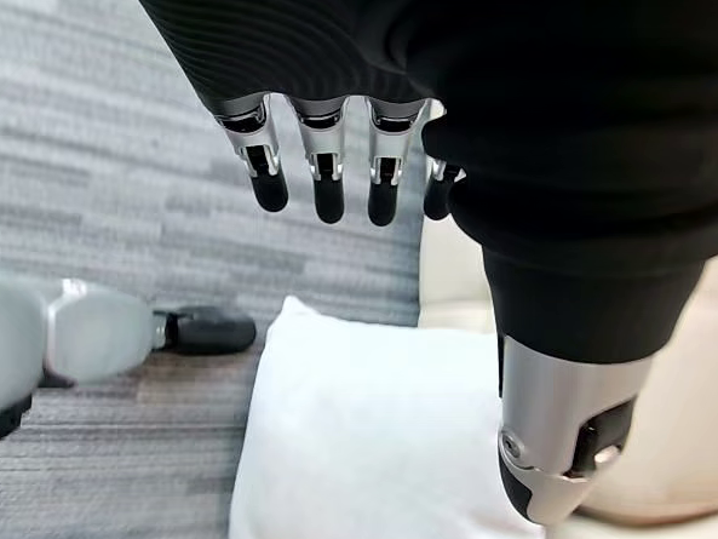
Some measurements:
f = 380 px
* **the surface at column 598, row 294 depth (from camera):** 47 mm.
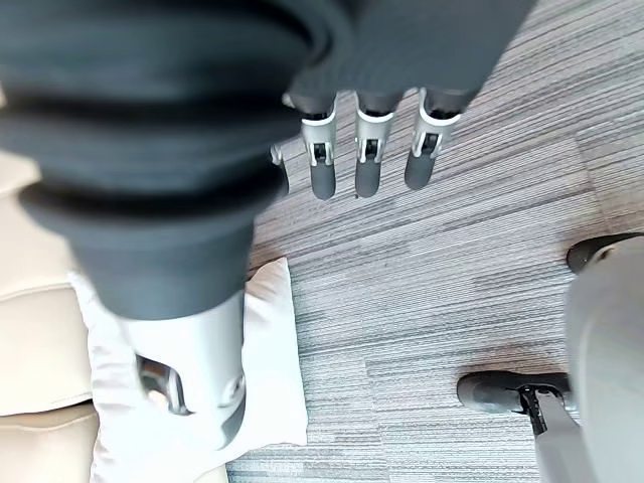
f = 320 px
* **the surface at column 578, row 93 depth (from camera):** 524 mm.
